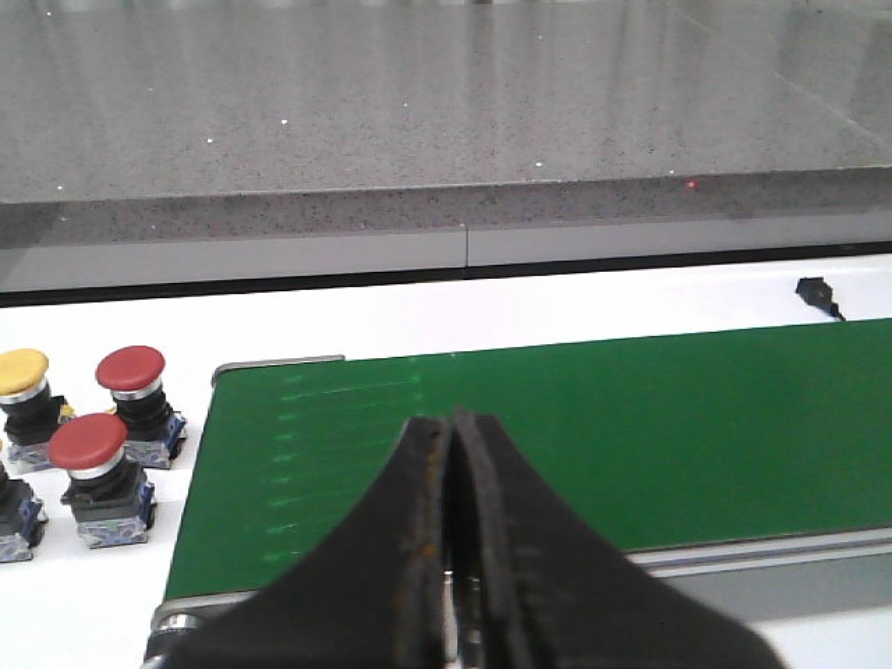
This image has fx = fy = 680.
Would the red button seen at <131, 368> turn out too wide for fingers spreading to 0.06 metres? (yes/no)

No

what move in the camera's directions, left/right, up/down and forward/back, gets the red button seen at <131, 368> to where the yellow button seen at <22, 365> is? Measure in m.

0.066 metres to the left; 0.002 metres up; 0.002 metres forward

